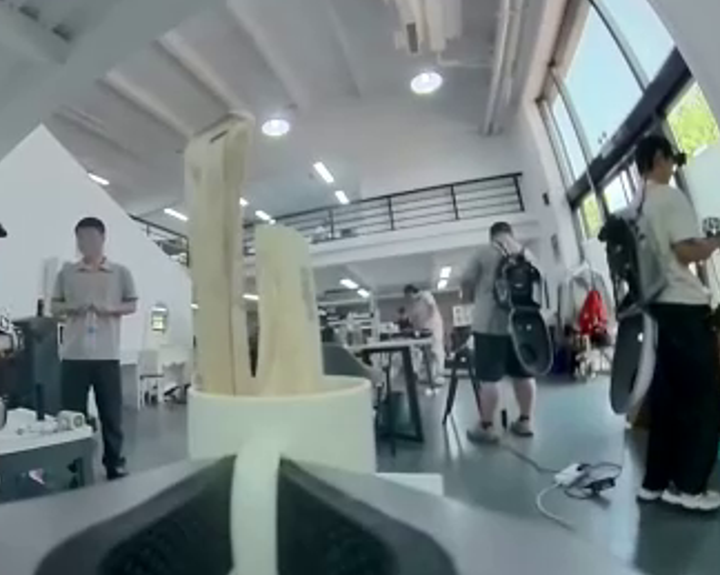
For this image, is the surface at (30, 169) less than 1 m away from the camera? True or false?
False

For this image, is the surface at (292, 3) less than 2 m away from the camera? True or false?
False

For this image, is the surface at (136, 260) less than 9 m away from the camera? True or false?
True

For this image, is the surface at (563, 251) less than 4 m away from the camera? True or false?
False

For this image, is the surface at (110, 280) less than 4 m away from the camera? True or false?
True

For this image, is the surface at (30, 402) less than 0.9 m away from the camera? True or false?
False

